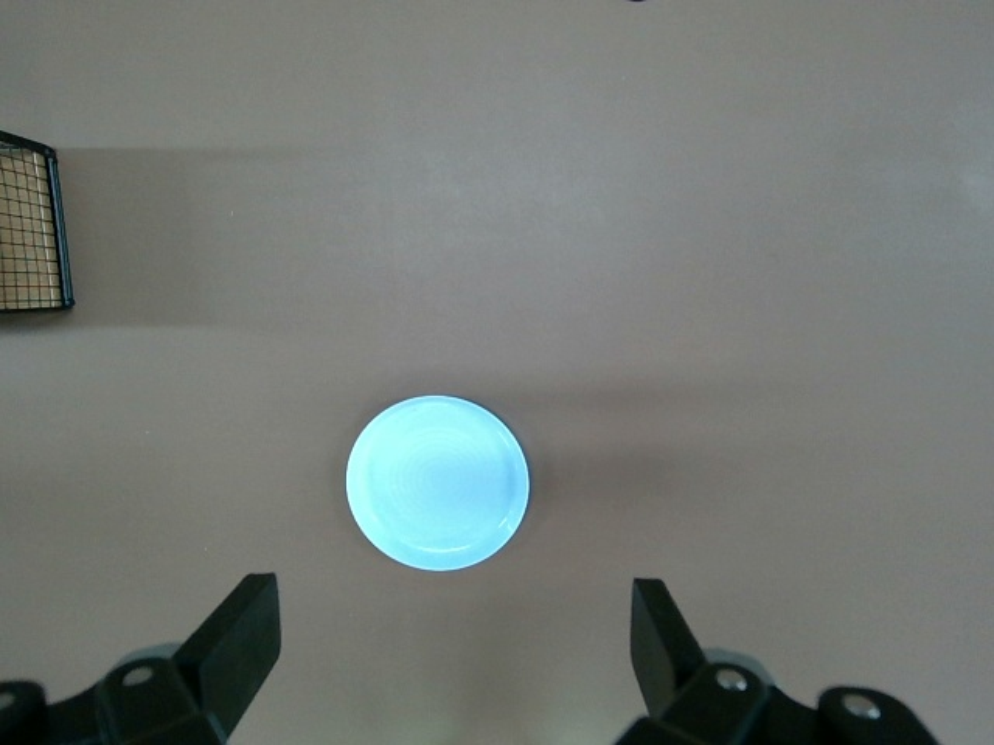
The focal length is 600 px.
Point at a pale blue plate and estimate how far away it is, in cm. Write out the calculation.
Location: (437, 474)
Endpoints: (347, 483), (528, 483)
Size in pixels = 528 - 347 = 181 px
True size ≈ 18.8 cm
Depth = focal length * true size / size in pixels = 600 * 18.8 / 181 = 62.3 cm
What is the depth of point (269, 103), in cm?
57.7
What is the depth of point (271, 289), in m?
0.605
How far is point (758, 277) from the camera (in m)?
0.589
